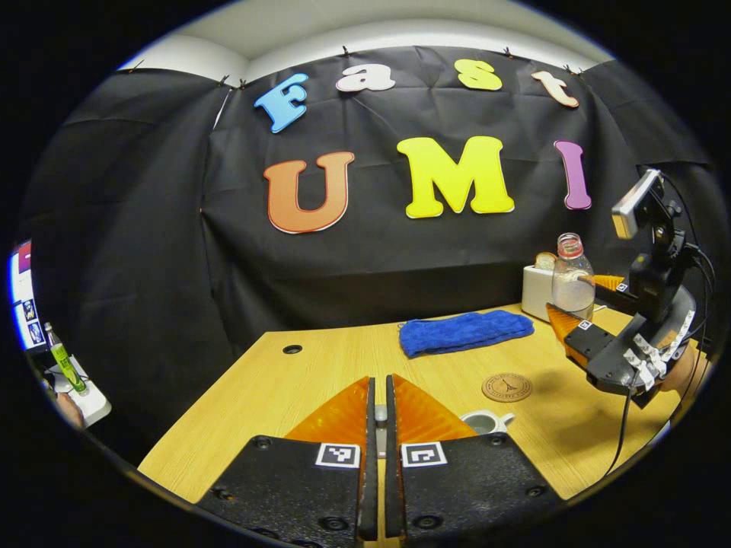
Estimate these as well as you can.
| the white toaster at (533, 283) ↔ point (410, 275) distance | 37.3 cm. |
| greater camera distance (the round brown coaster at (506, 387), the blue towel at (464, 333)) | The blue towel. |
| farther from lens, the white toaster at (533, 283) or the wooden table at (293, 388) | The white toaster. |
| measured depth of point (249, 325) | 77.3 cm. |
